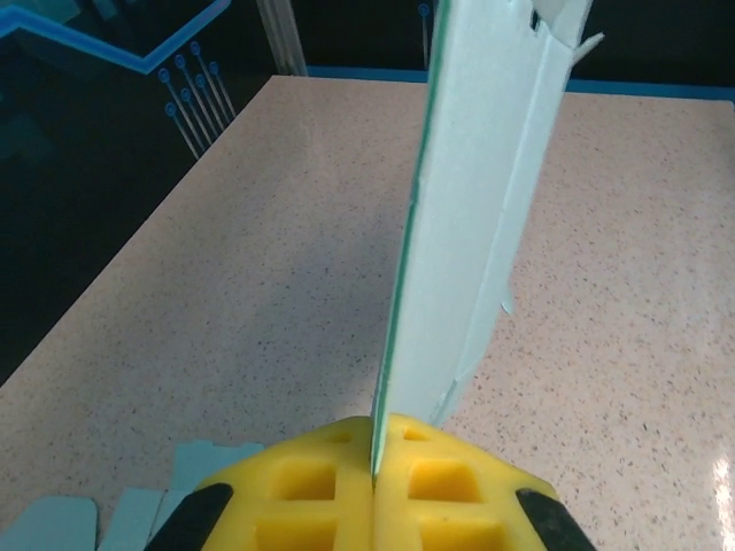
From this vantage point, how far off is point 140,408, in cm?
Depth: 42.9 cm.

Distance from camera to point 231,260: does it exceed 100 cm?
no

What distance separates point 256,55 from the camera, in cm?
Around 75.2 cm.

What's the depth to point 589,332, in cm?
Point 589,332 sits about 40.9 cm away.

